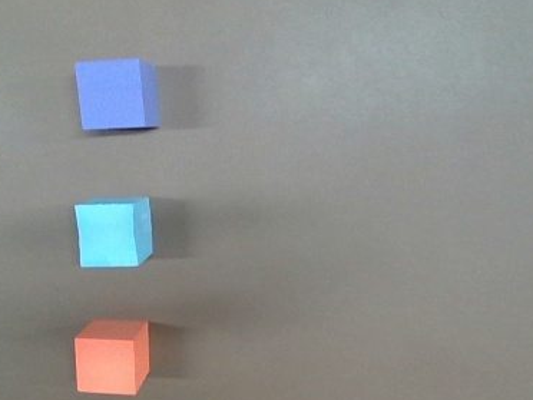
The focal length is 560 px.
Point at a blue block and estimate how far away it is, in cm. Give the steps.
Pixel: (112, 232)
Opposite edges: (78, 237), (152, 230)
Apparent size = sqrt((152 - 78)^2 + (237 - 230)^2) = 74 px
True size: about 7.5 cm
Distance = focal length * true size / apparent size = 560 * 7.5 / 74 = 56.8 cm
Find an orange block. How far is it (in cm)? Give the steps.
Pixel: (112, 354)
Opposite edges: (75, 357), (149, 357)
Apparent size = 149 - 75 = 74 px
True size: about 7.7 cm
Distance = focal length * true size / apparent size = 560 * 7.7 / 74 = 58.3 cm
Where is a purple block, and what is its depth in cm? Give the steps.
Pixel: (115, 92)
Opposite edges: (77, 97), (157, 92)
Apparent size = sqrt((157 - 77)^2 + (97 - 92)^2) = 80 px
True size: about 7.5 cm
Distance = focal length * true size / apparent size = 560 * 7.5 / 80 = 52.5 cm
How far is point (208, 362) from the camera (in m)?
0.621
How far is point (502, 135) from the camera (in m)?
0.539
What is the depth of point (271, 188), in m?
0.568
